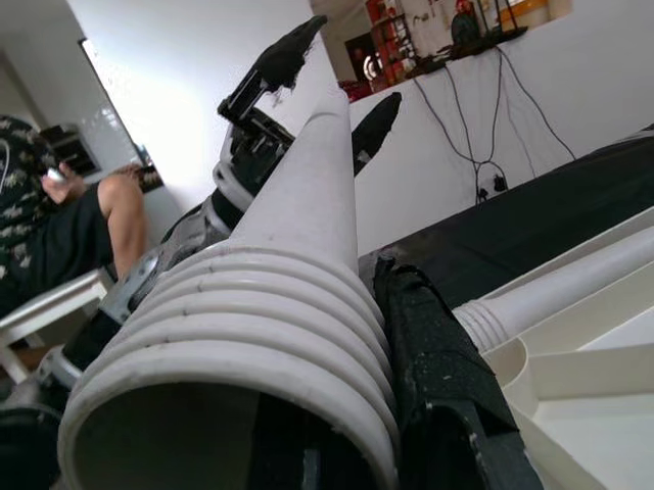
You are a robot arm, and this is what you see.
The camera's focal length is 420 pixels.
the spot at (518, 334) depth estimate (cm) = 27
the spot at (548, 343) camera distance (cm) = 27
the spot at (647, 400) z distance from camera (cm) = 22
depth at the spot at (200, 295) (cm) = 6
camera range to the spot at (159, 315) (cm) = 6
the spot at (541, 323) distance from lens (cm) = 28
